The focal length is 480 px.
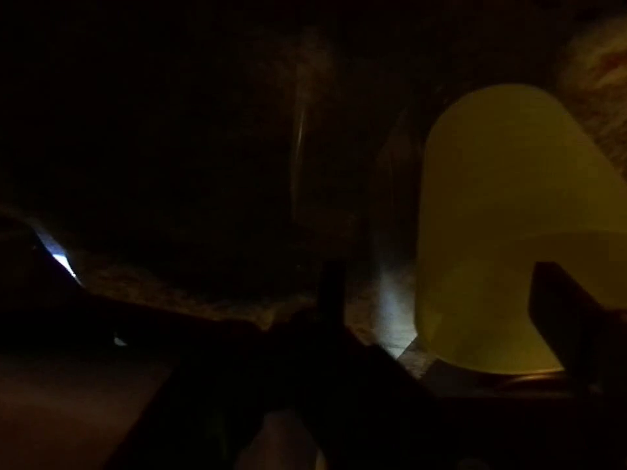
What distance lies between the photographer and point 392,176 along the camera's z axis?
0.21m

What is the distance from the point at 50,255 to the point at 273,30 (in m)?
0.18

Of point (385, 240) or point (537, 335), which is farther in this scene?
point (385, 240)

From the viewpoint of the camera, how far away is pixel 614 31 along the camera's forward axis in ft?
0.51

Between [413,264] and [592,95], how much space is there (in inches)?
4.73

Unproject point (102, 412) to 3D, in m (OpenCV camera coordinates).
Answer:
(-0.112, 0.096, 0.267)

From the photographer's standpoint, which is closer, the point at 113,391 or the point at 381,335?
the point at 113,391

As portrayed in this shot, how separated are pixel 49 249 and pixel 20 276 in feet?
0.06

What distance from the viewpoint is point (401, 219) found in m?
0.23

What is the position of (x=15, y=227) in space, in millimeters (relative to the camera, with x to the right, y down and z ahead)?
(-147, -4, 251)

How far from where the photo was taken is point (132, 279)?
283mm

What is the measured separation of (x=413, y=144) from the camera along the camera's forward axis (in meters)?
0.20

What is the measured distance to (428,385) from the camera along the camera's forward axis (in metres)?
0.33

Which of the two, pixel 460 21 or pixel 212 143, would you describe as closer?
pixel 460 21

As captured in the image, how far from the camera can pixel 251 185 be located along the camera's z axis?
0.732 ft

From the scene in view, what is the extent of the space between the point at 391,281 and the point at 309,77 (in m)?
0.13

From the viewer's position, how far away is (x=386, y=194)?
0.22 metres
